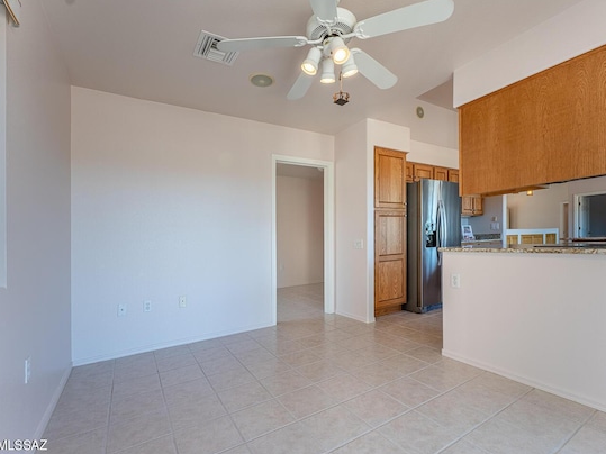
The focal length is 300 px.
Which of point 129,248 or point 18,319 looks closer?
point 18,319

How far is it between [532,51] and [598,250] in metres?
1.47

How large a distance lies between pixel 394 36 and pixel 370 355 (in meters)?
2.63

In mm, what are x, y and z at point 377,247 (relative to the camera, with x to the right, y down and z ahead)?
(981, 273, 3874)

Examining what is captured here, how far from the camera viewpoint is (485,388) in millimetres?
2105

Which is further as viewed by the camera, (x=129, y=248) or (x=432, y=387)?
(x=129, y=248)

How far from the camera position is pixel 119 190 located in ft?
9.73

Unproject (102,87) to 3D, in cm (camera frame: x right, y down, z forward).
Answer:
(-187, -131, 285)

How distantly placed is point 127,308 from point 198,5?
2.66 m

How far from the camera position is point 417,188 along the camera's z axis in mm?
4122

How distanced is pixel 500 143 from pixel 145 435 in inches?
127

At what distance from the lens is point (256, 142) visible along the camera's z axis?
12.2 feet

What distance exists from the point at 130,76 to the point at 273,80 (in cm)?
125

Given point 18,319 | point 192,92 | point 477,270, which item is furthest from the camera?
point 192,92

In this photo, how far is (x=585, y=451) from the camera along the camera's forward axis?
1.47 metres

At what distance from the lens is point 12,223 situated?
4.86 feet

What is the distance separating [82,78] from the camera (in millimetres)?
2687

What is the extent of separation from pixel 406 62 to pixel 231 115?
2010 mm

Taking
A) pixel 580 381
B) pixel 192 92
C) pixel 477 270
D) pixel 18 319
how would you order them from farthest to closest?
pixel 192 92 > pixel 477 270 > pixel 580 381 > pixel 18 319

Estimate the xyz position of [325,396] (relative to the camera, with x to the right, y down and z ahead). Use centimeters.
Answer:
(16, 118, 208)

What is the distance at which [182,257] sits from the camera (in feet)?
10.7

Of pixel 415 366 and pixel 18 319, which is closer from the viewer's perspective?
pixel 18 319

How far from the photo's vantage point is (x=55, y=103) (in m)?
2.27
